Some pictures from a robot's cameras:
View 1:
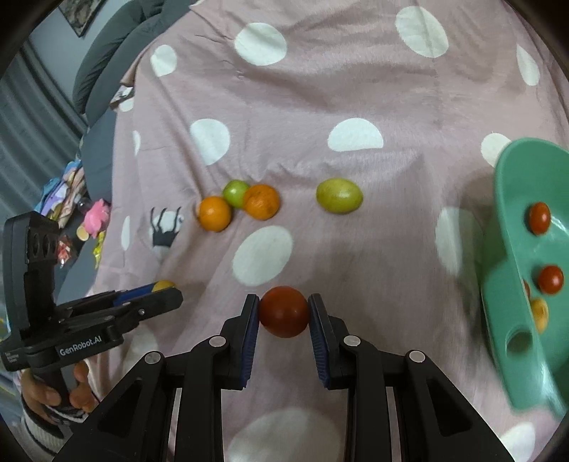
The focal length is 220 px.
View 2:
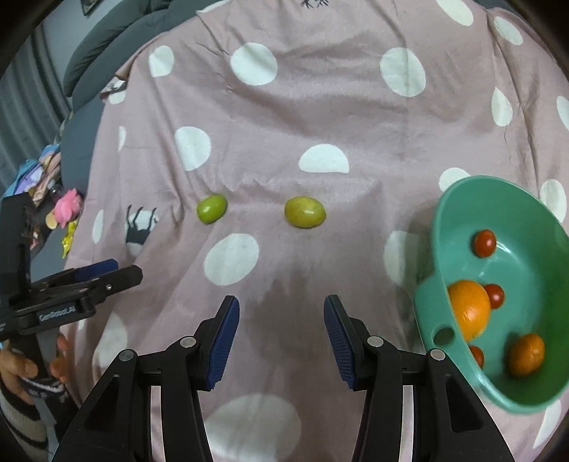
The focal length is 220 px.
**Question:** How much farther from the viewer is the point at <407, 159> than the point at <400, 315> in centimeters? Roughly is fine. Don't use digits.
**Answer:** thirteen centimetres

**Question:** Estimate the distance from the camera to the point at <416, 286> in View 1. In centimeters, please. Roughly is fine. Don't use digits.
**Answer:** twelve centimetres

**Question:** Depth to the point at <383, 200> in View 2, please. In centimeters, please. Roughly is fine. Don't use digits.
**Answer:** twenty centimetres

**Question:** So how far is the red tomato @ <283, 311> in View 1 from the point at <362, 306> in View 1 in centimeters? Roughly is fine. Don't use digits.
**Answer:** seven centimetres

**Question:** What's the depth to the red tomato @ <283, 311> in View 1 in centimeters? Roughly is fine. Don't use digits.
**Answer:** ten centimetres

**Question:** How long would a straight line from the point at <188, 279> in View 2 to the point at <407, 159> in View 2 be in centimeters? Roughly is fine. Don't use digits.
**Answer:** thirty-three centimetres

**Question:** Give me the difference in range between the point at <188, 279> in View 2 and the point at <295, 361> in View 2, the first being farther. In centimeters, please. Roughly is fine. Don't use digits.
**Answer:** eight centimetres

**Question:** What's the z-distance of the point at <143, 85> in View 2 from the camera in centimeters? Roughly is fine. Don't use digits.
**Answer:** twenty-six centimetres

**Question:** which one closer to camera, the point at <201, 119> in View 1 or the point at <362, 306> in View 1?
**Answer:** the point at <362, 306> in View 1

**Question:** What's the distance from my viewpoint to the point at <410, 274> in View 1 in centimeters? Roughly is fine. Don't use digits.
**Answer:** thirteen centimetres

